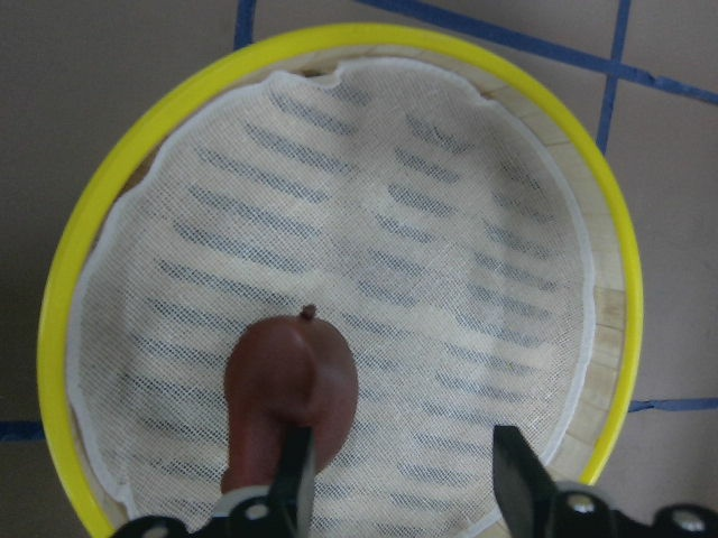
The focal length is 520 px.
What is the depth value of the bun at 287,393? A rough figure will do. Tell me briefly. Estimated at 165 mm.
Which way should you move, and how far in each direction, so you point directly at the bun at 287,393? A rough figure will do. Tell me briefly. Approximately 36 mm left and 18 mm up.
